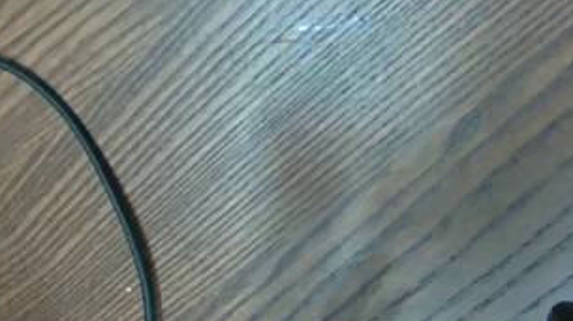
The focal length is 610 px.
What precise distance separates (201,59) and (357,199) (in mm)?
79

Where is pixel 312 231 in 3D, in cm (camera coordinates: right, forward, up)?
(0.9, 23.2, -2.6)

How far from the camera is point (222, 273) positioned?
0.793ft

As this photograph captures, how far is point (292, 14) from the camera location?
22.0 cm

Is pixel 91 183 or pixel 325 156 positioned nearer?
pixel 325 156

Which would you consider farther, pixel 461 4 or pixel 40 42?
pixel 40 42

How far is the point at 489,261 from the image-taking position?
0.727 feet

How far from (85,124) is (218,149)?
0.06m

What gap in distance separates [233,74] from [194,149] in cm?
3.3

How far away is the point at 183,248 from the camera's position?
0.24 meters

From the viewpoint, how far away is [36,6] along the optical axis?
0.24 meters

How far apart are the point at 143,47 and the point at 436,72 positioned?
0.11 m

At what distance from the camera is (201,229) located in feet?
0.79

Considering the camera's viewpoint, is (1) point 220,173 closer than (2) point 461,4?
No

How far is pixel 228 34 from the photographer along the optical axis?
226mm

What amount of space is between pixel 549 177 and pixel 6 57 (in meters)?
0.21

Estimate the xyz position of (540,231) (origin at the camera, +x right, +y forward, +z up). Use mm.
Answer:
(86, 217, -24)

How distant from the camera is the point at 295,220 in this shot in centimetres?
23.3

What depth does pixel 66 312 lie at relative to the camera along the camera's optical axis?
25.8 centimetres

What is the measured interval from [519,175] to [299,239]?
0.265 feet

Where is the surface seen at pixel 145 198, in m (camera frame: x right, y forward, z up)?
(-0.057, 0.243, -0.015)
